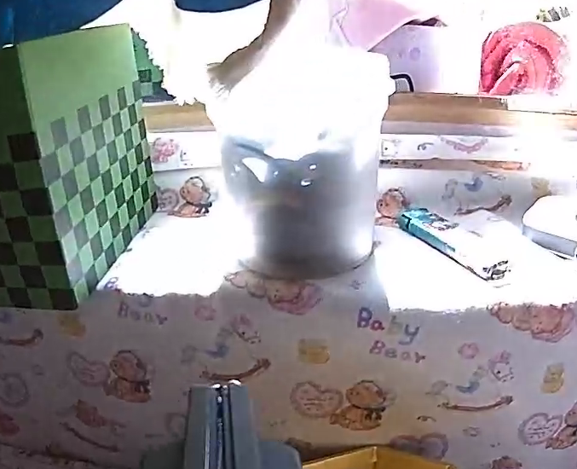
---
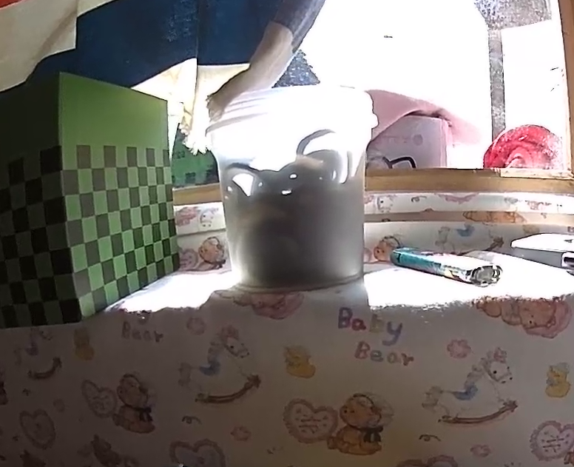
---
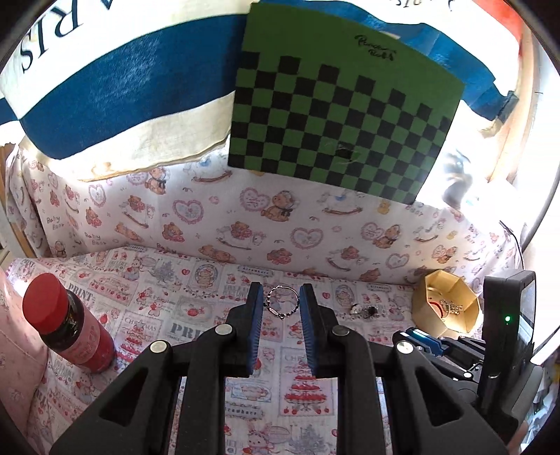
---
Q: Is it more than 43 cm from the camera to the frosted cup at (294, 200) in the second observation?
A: No.
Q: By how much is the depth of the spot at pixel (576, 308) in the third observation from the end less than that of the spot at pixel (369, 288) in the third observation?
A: 4.1 cm.
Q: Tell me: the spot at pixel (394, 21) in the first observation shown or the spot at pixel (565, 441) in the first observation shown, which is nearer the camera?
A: The spot at pixel (565, 441) in the first observation shown.
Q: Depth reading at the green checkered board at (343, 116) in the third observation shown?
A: 12.8 cm.
